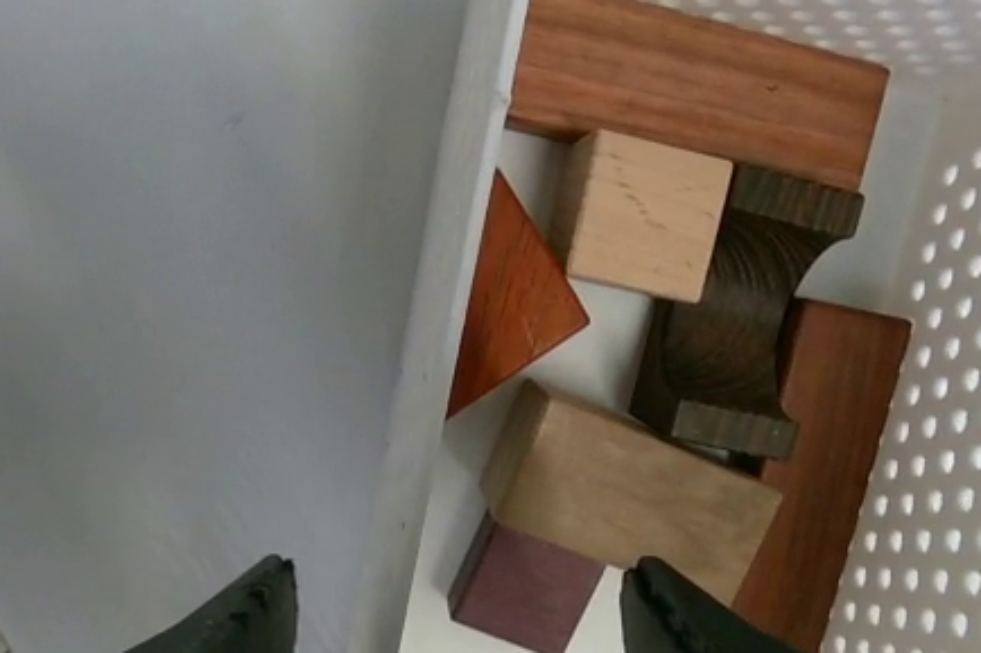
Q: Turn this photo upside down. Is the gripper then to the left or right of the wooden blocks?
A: right
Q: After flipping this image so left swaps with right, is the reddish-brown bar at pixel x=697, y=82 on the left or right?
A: left
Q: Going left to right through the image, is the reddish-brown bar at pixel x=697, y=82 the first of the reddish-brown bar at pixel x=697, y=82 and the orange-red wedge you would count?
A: no
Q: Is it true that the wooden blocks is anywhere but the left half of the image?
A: yes
